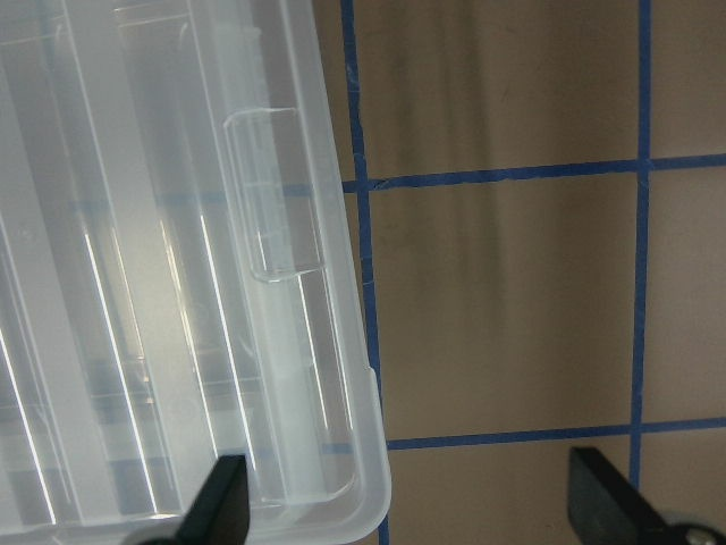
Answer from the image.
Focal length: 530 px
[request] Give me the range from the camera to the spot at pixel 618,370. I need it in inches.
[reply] 18.8
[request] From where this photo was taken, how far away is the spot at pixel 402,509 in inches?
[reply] 19.9
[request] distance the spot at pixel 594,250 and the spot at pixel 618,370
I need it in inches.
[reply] 4.5
